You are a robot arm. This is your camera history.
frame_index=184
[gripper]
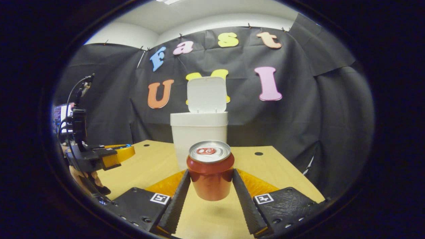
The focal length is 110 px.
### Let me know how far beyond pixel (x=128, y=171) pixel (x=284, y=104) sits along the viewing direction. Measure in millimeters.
293

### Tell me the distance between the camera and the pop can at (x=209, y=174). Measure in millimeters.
99

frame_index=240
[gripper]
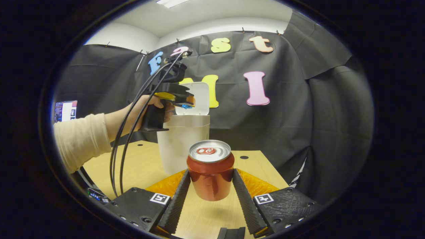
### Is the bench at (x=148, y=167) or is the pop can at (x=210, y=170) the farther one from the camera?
bench

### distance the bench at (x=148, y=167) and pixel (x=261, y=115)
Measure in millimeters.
806

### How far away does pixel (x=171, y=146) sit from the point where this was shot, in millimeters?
386

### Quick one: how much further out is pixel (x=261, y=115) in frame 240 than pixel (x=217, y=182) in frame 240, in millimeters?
600

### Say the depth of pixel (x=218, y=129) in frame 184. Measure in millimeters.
340

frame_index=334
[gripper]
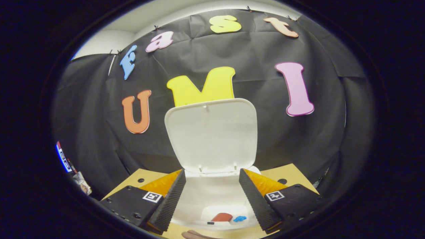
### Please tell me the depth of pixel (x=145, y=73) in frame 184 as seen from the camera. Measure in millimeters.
956

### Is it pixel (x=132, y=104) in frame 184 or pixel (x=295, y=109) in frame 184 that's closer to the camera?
pixel (x=295, y=109) in frame 184

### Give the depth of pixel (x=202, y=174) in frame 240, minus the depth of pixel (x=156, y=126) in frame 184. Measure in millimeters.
-820

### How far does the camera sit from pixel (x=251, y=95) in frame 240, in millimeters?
713

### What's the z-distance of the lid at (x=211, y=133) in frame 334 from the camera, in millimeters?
223

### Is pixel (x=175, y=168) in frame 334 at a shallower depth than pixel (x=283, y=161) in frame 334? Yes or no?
No

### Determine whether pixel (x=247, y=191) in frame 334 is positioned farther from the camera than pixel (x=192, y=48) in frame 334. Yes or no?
No

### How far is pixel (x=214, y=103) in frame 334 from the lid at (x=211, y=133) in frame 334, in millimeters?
71

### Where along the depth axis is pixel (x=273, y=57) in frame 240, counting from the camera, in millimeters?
649

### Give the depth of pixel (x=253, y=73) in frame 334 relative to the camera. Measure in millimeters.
434

